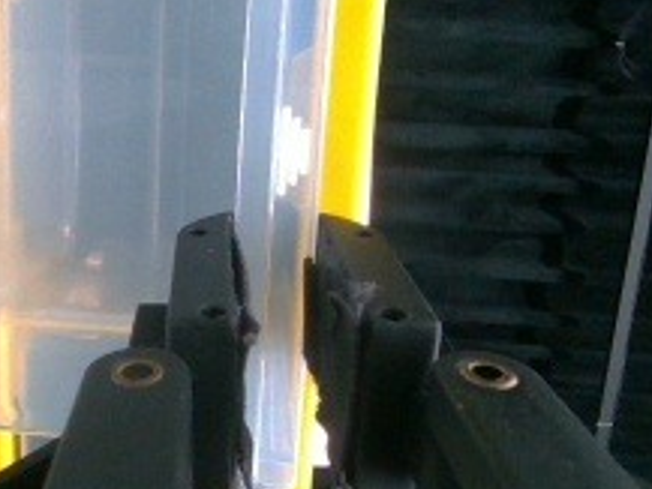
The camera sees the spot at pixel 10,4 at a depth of 0.16 m.
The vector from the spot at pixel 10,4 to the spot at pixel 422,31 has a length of 1.96 m.
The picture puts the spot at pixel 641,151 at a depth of 2.13 m.
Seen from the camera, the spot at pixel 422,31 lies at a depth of 2.01 m.
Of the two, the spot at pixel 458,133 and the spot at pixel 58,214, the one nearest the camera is the spot at pixel 58,214.
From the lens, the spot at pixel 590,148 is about 2.11 m away.
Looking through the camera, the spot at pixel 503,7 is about 2.02 m away.
